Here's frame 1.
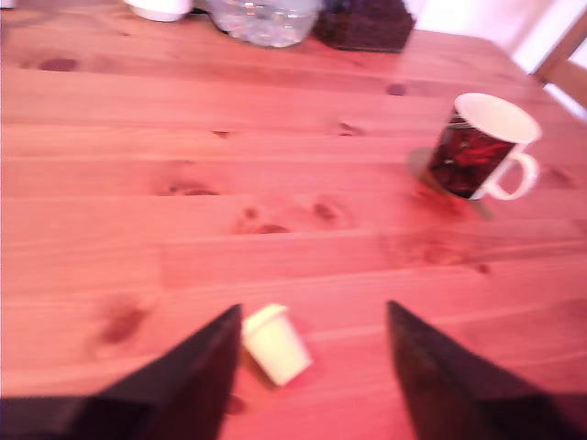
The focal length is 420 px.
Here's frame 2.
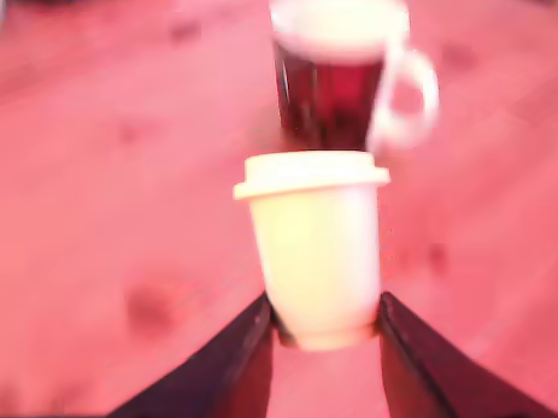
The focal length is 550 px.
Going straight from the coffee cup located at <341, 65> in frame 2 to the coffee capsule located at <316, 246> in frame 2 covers 7.6 inches.
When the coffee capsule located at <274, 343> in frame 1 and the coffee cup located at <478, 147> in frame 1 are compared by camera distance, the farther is the coffee cup.
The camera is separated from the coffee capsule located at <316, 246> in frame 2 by 4.3 inches.
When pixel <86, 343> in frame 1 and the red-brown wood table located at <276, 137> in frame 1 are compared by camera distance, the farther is the red-brown wood table located at <276, 137> in frame 1.
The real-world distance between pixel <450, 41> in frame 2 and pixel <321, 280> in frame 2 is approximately 15.6 inches.
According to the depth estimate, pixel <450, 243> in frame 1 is 14.4 inches from the camera.
